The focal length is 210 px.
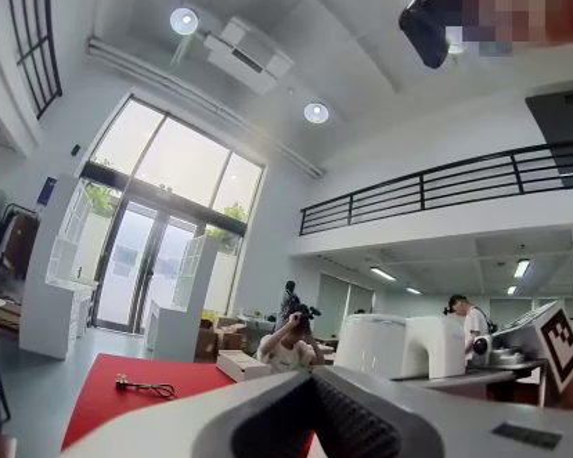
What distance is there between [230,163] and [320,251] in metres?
2.503

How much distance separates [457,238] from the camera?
2.142 metres

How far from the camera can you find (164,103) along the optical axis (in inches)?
129.33

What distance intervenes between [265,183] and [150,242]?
7.969 ft

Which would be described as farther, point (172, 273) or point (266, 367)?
point (172, 273)

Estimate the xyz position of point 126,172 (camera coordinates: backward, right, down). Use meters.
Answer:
(-2.957, -2.537, -0.995)

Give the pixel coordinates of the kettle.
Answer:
(403, 346)

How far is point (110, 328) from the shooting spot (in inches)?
95.38

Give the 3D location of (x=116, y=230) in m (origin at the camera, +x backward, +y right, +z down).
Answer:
(-2.836, -2.652, -0.081)

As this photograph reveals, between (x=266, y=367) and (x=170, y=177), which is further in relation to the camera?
(x=170, y=177)

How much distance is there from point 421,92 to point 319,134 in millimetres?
2281

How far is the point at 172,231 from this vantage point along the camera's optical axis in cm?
338.6

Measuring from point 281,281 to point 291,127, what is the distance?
337.6 cm

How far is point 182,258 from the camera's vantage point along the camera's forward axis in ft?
11.105

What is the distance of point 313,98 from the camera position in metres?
3.950

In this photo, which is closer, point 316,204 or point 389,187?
point 389,187

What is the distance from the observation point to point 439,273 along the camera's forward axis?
368.7 cm

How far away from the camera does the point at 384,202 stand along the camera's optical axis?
3248 millimetres
